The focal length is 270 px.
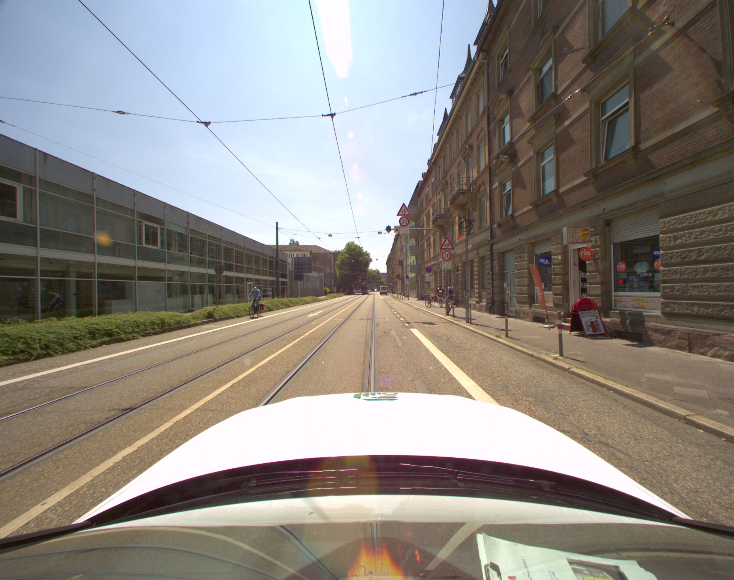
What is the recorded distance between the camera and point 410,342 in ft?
26.9

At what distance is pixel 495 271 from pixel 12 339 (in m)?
17.5

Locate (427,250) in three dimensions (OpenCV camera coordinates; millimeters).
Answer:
(6879, -4655, 34262)

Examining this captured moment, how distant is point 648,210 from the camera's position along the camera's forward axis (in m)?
6.82

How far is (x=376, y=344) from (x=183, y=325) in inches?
357

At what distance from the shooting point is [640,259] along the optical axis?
7.70 m

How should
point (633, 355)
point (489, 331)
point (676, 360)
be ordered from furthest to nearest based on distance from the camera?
point (489, 331), point (633, 355), point (676, 360)

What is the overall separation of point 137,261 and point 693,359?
2186 centimetres

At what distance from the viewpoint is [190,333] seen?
407 inches

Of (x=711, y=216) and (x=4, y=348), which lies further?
(x=4, y=348)

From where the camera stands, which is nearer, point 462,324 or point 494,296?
point 462,324

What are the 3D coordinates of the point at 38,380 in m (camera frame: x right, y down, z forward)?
(-6.00, 1.64, 4.93)

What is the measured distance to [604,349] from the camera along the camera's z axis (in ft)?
21.0

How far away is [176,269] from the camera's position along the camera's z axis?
60.1ft

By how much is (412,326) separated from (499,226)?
289 inches

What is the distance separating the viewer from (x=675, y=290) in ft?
19.7

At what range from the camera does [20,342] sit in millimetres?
6480

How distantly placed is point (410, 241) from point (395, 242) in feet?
95.0

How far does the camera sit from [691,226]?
18.8 feet

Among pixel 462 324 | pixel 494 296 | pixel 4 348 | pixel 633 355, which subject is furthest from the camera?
pixel 494 296

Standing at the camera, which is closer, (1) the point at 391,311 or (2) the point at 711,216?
(2) the point at 711,216

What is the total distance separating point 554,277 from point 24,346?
1536cm

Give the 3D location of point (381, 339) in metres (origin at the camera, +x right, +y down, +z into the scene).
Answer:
(0.29, 1.56, 8.58)
